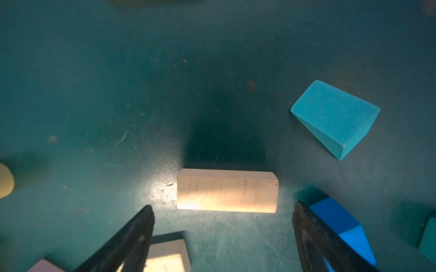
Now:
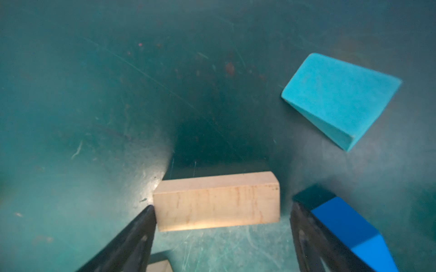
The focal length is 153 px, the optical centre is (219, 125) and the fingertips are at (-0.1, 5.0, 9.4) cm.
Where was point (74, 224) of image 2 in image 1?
[109, 199]
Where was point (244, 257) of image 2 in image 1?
[248, 243]
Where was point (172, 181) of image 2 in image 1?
[194, 169]
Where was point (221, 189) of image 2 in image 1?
[232, 179]
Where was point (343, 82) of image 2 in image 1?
[338, 105]
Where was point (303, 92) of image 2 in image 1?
[307, 109]
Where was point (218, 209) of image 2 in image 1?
[228, 196]
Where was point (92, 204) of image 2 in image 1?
[127, 184]
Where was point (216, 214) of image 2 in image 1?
[226, 200]
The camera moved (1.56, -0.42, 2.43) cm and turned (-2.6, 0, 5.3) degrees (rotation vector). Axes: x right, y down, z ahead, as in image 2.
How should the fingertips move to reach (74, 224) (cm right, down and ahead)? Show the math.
Match in image 1: (109, 199)
Lens distortion: small
Without the rotation = (109, 199) rotated by (2.6, 0, -5.3) degrees = (118, 200)
Disparity in x = 118 - 74 = 44 px
Pixels from centre = 118 - 219 = -101 px
Depth = (focal length · move right - pixels from centre · move ahead) / disparity = (153 · 1.56 - (-101) · 2.43) / 44 = (238.68 - (-245.43)) / 44 = 484.11 / 44 = 11.0 cm
Right of the camera ≈ -10.4 cm
Down from the camera ≈ 6.7 cm
From the fingertips = (right, down, depth) - fingertips = (-10.4, 6.7, 11.0) - (-0.1, 5.0, 9.4) = (-10.3, 1.7, 1.6) cm
Between the fingers? no
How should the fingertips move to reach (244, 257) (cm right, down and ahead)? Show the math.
Match in image 1: (248, 243)
Lens distortion: small
Without the rotation = (248, 243) rotated by (2.6, 0, -5.3) degrees = (257, 229)
Disparity in y = 229 - 257 = -28 px
Pixels from centre = 229 - 125 = 104 px
Depth = (focal length · move down - pixels from centre · move ahead) / disparity = (153 · (-0.42) - 104 · 2.43) / (-28) = (-64.26 - 252.72) / (-28) = -316.98 / (-28) = 11.3 cm
Right of the camera ≈ 1.8 cm
Down from the camera ≈ 9.1 cm
From the fingertips = (right, down, depth) - fingertips = (1.8, 9.1, 11.3) - (-0.1, 5.0, 9.4) = (1.9, 4.1, 1.9) cm
Between the fingers? no
